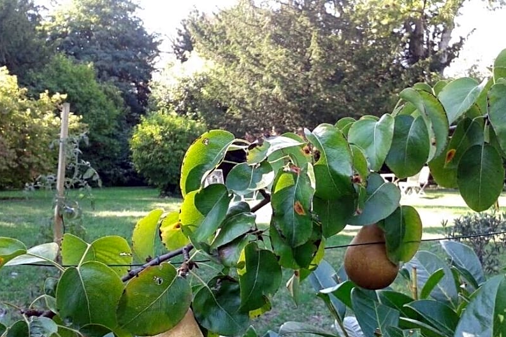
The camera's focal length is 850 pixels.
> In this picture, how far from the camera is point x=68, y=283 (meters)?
approx. 0.88 m
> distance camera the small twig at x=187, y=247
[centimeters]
approx. 91 cm
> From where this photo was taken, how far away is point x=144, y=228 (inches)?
approx. 37 in
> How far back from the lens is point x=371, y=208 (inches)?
approx. 36 in
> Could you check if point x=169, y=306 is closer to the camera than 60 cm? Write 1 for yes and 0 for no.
0
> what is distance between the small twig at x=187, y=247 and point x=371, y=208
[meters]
approx. 0.20 m
